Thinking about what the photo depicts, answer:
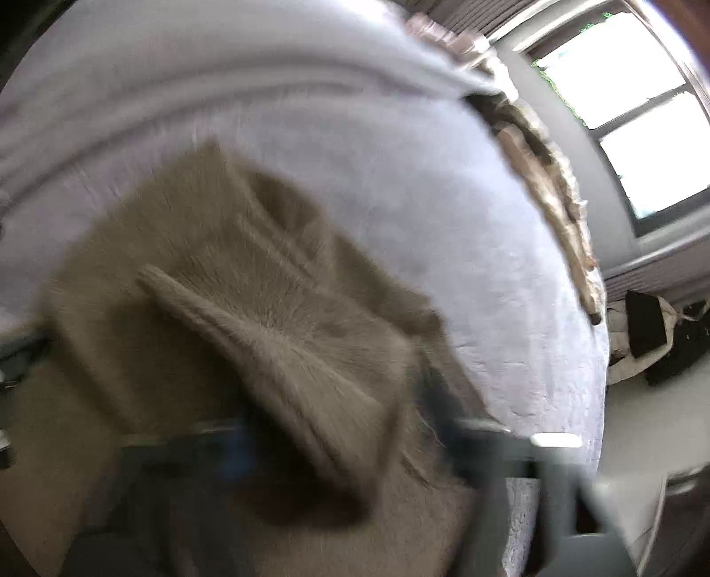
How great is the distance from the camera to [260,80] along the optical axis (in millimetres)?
186

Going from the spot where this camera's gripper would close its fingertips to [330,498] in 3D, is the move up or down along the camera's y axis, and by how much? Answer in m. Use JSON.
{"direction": "down", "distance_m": 0.078}

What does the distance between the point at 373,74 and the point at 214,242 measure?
0.310 metres

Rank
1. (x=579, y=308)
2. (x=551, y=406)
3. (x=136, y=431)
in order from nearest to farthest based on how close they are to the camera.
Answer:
(x=136, y=431) < (x=551, y=406) < (x=579, y=308)

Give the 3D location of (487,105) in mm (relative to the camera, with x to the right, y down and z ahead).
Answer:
(365, -527, 510)

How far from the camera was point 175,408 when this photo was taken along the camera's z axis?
109 millimetres

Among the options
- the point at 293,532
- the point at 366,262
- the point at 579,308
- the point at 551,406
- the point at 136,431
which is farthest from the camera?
the point at 579,308

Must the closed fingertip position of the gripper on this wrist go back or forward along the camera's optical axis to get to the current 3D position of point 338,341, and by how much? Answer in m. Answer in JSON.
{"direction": "forward", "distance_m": 0.037}

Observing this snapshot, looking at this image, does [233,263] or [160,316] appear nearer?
[160,316]

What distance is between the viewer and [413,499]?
0.524ft

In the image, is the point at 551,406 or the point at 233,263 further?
the point at 551,406

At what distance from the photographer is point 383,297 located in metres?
0.193

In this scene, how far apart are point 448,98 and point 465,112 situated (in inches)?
4.16

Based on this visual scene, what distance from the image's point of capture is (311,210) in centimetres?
18.6

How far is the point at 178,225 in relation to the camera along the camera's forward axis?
13.7cm

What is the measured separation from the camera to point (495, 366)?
238 mm

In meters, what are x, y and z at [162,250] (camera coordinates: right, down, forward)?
(-0.108, -0.031, 0.129)

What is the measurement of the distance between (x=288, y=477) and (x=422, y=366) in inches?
4.68

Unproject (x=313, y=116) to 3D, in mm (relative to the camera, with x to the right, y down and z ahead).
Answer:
(-35, -183, 219)

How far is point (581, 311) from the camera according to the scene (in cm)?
45.6

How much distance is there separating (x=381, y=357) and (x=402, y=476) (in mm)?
88

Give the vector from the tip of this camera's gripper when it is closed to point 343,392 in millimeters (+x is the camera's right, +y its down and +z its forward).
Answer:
(-4, 15, 26)

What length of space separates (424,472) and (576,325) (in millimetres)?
482

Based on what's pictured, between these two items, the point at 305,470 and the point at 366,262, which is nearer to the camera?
the point at 305,470

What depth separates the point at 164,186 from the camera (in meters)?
0.135

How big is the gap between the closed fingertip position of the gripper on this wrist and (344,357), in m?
0.036

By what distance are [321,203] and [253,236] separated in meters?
0.064
